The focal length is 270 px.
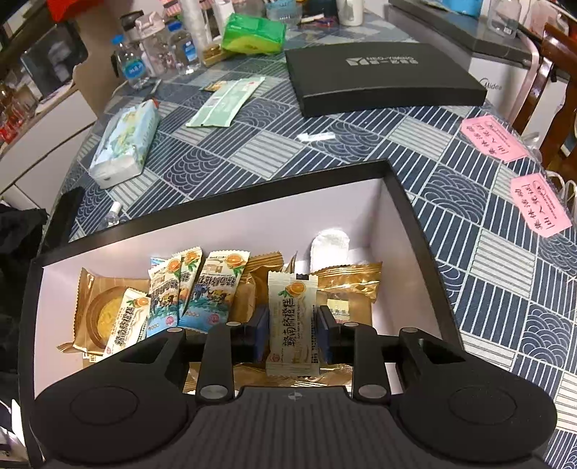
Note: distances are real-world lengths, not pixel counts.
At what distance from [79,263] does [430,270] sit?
26.2 centimetres

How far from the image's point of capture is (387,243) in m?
0.180

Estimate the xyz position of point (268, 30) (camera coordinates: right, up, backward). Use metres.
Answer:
(-0.057, 0.482, -0.449)

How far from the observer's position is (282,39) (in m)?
0.450

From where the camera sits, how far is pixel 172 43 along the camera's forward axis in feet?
1.427

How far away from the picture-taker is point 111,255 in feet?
0.590

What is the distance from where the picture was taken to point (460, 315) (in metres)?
0.209

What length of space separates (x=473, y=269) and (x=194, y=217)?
25.4 centimetres

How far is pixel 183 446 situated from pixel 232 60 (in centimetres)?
68.3

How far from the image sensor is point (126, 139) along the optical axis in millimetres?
319

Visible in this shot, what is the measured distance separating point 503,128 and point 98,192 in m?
0.681

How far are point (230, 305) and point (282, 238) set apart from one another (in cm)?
6.6

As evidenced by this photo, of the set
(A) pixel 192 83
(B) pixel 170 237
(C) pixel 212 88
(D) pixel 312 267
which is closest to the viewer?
(B) pixel 170 237

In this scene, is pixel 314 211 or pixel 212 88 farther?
pixel 212 88

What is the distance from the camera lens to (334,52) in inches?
15.16

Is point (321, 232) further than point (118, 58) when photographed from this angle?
No

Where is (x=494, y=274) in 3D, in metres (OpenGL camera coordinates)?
(0.203, -0.026, -0.219)

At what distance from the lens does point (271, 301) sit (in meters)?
0.134

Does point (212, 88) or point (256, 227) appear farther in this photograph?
point (212, 88)

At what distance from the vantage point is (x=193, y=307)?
0.157 meters

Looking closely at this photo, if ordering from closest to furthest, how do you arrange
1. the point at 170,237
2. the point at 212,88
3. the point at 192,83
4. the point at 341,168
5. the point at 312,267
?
the point at 341,168
the point at 170,237
the point at 312,267
the point at 212,88
the point at 192,83

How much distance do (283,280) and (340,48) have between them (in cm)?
47.4

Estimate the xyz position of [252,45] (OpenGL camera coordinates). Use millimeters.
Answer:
(-89, 435, -454)
